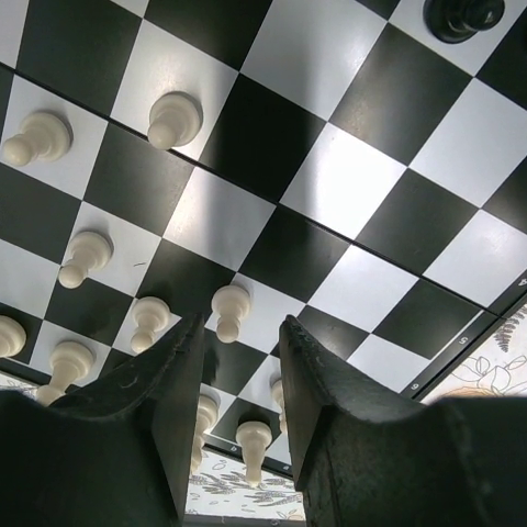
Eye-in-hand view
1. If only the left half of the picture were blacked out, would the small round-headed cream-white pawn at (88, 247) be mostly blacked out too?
Yes
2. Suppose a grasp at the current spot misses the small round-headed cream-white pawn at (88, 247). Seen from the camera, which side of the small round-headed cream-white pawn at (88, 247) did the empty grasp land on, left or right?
Right
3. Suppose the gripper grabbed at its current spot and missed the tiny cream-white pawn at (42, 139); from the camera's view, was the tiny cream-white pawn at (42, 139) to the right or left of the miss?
Left
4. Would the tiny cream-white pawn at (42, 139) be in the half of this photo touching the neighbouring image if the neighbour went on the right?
No
